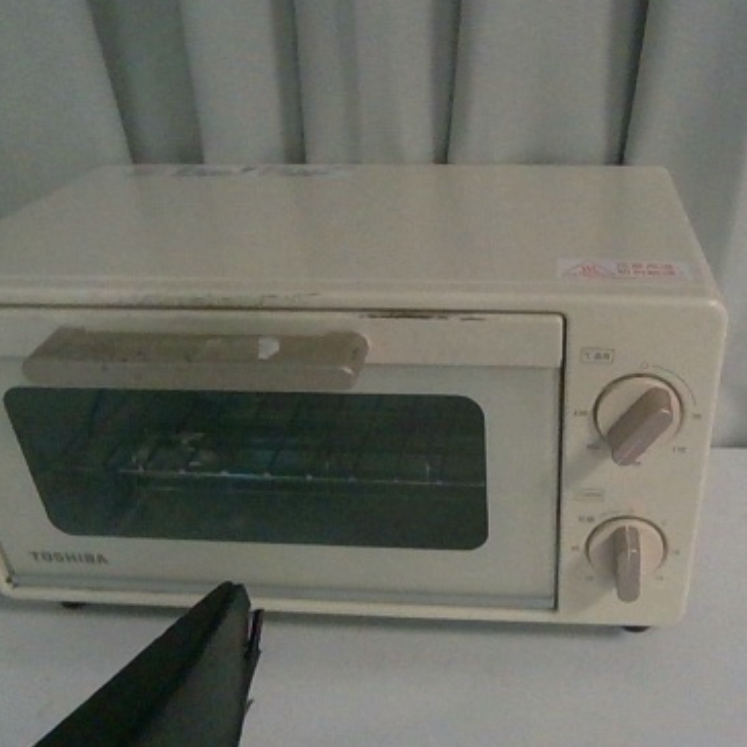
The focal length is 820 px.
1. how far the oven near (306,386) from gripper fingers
229 mm
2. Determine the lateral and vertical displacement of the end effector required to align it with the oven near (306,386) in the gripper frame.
76 mm left; 82 mm down
